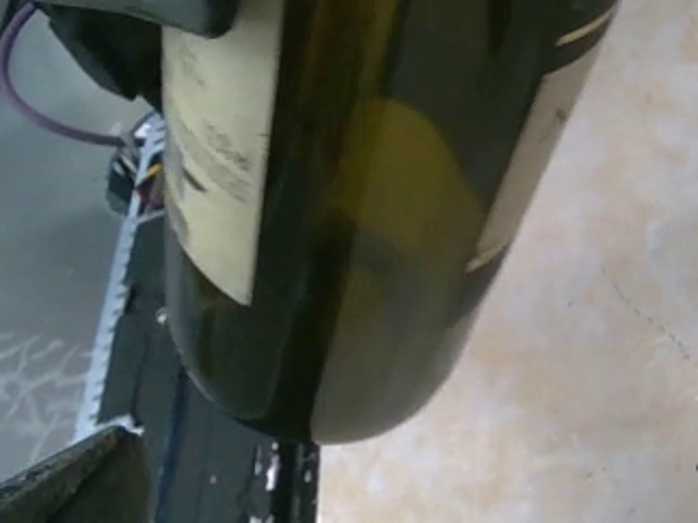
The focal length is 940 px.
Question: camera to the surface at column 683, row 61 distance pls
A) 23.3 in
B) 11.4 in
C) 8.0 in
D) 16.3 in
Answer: D)

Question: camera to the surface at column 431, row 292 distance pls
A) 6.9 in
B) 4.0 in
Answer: A)

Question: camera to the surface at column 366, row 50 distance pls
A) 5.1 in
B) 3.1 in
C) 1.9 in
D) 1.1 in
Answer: A)

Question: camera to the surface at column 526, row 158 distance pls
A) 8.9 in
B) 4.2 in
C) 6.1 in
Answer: C)

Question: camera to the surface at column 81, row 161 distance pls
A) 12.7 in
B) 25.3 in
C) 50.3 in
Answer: B)

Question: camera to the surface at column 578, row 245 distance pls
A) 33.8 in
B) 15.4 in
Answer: B)

